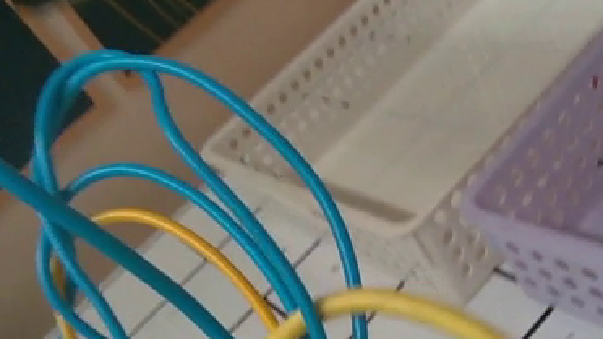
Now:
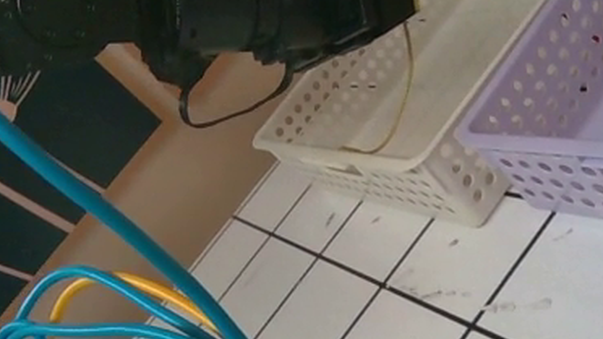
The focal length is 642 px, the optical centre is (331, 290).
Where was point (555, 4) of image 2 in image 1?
[587, 64]
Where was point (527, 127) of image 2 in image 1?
[538, 205]
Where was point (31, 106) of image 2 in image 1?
out of view
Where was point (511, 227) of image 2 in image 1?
[499, 315]
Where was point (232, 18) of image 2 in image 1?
moved
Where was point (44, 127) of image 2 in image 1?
out of view
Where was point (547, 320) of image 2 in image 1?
out of view
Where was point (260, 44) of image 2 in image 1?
moved
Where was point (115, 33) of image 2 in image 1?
moved
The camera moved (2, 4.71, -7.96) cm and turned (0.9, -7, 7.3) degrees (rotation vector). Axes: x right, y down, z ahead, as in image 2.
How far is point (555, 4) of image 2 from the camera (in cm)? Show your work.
Match in image 1: (587, 64)
Lens distortion: small
With the camera's turn undone = (587, 64) rotated by (-0.9, 7, -7.3) degrees = (648, 26)
Parallax in x = 648 - 555 = 93 px
Pixels from centre = 648 - 331 = 317 px
Depth = (focal length * move right - pixels from centre * move ahead) / parallax = (642 * 2 - 317 * (-7.96)) / 93 = (1284 - (-2523.32)) / 93 = 3807.32 / 93 = 40.9 cm
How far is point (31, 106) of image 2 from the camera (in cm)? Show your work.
Match in image 1: out of view, so can't triangulate
Depth ≈ 67.7 cm
